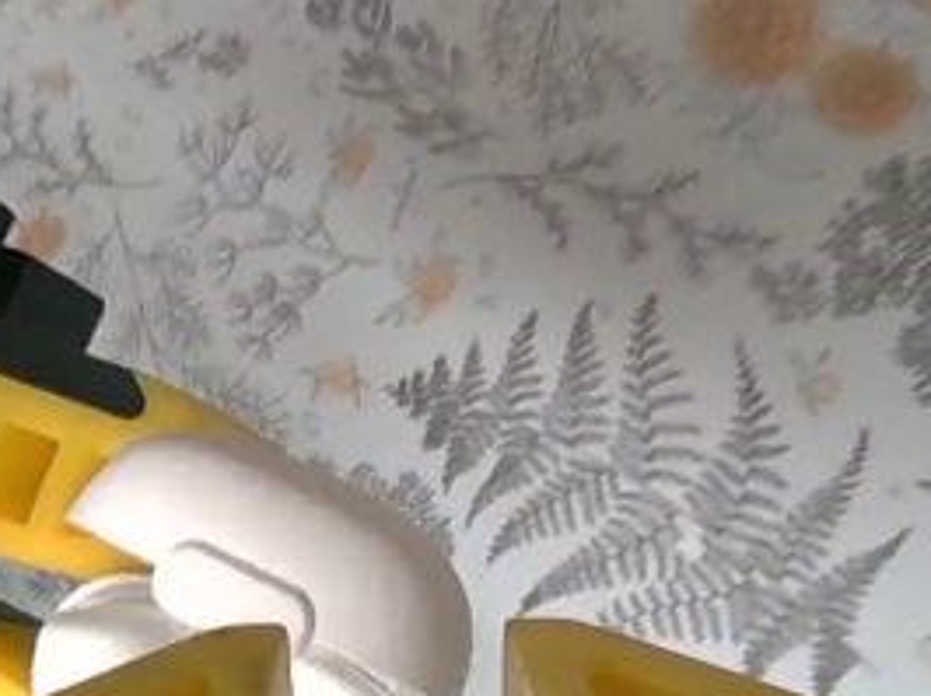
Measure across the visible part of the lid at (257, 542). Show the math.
Real span ≈ 4.1 cm
Edges: (88, 490), (466, 607)
Span in the image = √((466 − 88)² + (607 − 490)²) = 396 px
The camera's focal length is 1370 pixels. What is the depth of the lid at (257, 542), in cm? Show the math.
Distance from the camera = focal length × real span ÷ span in the image = 1370 × 4.1 ÷ 396 = 14.2 cm
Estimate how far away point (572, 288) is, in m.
0.424
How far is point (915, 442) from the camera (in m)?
0.365
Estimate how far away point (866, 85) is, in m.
0.407
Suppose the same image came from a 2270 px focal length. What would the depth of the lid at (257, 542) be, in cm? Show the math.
Distance from the camera = focal length × real span ÷ span in the image = 2270 × 4.1 ÷ 396 = 23.5 cm
